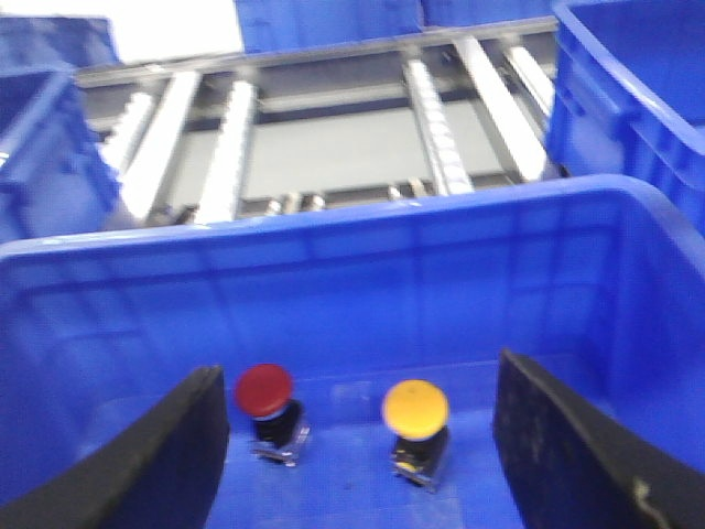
Of the dark red button seen at [262, 388] or the yellow button seen at [414, 407], which one would someone be wrong to call the one on the left in this photo?
A. the yellow button B. the dark red button
A

If a finger tracing straight across the picture must touch the yellow button seen at [414, 407] before the dark red button seen at [262, 388], does it start from the left or right?
A. right B. left
A

Where would you grab the deep blue crate seen at [628, 116], its right or left side, to pull it out toward the nearest side edge of the image?
A. left B. right
B

